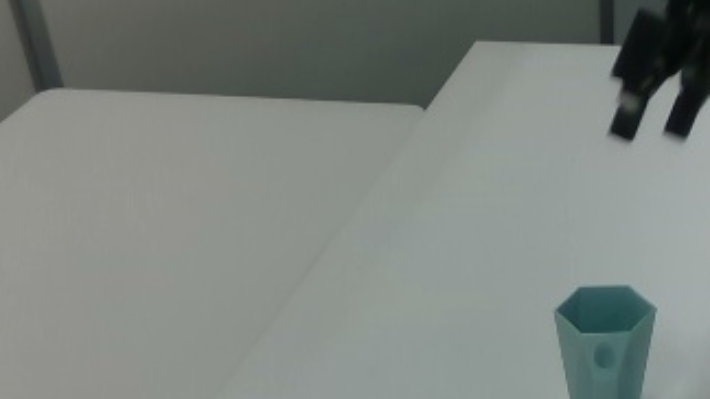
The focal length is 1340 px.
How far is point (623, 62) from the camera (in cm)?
103.6
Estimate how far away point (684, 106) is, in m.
1.135
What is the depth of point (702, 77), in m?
1.114
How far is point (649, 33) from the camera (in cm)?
102.6
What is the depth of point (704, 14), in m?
1.054
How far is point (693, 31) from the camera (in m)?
1.051
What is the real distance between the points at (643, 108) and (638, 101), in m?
0.007
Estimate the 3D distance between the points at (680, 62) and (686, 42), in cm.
1.6
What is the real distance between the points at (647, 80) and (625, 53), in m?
0.026
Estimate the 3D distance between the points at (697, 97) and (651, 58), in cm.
11.6
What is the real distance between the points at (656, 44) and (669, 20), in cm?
2.0
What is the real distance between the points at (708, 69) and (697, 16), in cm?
6.3
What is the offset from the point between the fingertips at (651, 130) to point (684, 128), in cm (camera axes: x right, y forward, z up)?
3.3, 2.7, 0.7
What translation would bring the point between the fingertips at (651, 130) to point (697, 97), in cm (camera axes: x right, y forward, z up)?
4.1, 1.4, 3.1
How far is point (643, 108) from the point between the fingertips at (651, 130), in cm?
5.5
